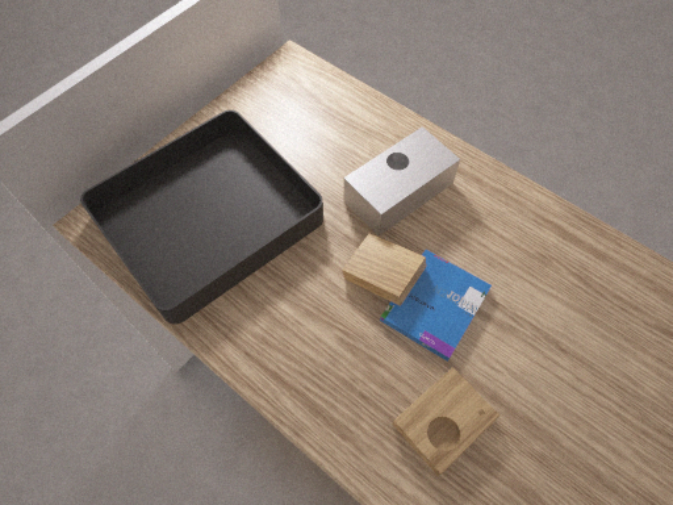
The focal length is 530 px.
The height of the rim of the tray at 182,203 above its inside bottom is 45 millimetres.
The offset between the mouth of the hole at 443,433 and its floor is 14 millimetres.
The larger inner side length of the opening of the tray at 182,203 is 266 millimetres.
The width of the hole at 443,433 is 39 millimetres.
